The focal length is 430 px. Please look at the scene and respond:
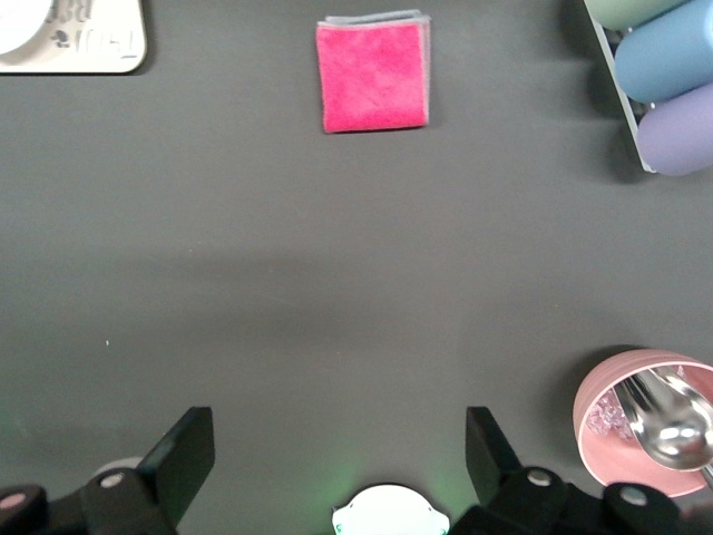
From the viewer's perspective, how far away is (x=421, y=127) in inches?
19.93

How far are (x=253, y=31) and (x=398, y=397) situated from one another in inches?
19.93

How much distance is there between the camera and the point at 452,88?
0.491 metres

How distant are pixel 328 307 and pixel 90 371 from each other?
38.4cm

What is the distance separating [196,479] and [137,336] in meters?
0.555

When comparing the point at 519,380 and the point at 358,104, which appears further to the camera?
the point at 519,380

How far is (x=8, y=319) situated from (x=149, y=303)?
0.224 m

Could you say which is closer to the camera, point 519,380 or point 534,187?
point 534,187

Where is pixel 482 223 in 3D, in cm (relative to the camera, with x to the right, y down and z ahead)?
(15.2, -5.6, 53.5)

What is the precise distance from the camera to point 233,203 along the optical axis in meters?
0.553

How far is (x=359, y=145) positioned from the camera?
51.8cm

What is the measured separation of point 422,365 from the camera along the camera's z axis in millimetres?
601

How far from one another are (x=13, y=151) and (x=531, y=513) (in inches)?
27.71

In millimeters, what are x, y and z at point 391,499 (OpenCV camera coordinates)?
(47, 352, 654)

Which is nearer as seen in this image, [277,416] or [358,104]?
[358,104]

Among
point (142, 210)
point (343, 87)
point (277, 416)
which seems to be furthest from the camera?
point (277, 416)

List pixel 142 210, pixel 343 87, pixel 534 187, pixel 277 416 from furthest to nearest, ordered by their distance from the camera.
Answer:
pixel 277 416 > pixel 142 210 > pixel 534 187 > pixel 343 87

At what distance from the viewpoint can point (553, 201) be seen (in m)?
0.520

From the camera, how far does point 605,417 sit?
0.546 meters

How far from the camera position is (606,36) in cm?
45.4

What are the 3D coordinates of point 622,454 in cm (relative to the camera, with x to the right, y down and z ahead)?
(33.9, 24.0, 55.4)

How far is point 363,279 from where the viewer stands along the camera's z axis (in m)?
0.570

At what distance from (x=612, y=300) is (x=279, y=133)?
470 millimetres
